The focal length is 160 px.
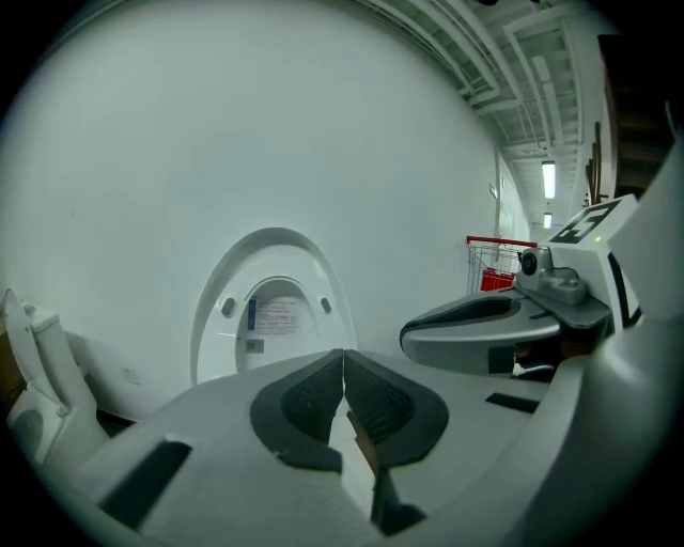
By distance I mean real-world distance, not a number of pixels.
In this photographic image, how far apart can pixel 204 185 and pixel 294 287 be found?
1.324 feet

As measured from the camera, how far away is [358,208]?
562 millimetres

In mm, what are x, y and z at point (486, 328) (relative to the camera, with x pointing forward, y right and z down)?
(68, 78, 31)

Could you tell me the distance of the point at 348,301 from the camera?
0.604m

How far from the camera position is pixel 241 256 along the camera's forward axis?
371 mm

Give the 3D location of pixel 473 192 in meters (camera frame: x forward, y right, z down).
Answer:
(0.947, 0.982, -0.592)

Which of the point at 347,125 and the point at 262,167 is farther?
the point at 347,125

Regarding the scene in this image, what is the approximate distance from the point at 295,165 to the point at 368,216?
12.15 inches

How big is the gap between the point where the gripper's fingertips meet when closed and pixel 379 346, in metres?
0.710

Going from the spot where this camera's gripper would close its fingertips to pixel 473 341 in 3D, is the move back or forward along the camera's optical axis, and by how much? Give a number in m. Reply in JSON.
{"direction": "back", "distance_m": 0.045}

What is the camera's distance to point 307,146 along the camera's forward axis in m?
0.451

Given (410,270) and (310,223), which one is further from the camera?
(410,270)

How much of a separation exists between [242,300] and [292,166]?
425 mm

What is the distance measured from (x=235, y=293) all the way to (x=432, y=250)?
86.1 cm

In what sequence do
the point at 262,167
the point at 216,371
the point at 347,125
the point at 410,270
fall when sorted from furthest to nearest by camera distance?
1. the point at 410,270
2. the point at 347,125
3. the point at 262,167
4. the point at 216,371

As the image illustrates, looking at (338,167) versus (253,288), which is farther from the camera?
(338,167)

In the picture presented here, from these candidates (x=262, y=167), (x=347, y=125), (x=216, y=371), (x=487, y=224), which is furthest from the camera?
(x=487, y=224)

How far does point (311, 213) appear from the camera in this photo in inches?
19.42

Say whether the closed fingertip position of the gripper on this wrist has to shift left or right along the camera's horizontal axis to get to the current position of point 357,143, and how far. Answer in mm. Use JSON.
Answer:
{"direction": "right", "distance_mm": 47}

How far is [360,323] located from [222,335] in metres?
0.491

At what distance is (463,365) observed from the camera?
71 millimetres

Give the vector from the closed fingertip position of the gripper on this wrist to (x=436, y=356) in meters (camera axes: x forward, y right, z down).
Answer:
(-0.030, 0.046, -0.004)

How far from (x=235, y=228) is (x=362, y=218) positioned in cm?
42.2

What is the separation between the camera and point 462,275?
3.168ft

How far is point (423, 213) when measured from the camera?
71.6 centimetres

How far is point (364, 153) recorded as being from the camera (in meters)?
0.541

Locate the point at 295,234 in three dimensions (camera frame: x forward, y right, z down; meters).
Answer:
(0.425, -0.129, -0.101)
